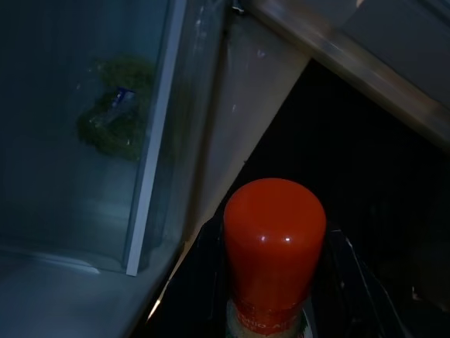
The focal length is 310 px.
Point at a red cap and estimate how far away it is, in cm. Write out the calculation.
Pixel: (273, 218)
Endpoints: (226, 244), (314, 266)
Apparent span = √((314 - 226)² + (266 - 244)²) = 91 px
True span ≈ 2.2 cm
Depth = focal length × true span / apparent span = 310 × 2.2 / 91 = 7.5 cm
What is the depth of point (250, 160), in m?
0.620
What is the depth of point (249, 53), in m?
0.614
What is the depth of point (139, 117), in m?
0.448
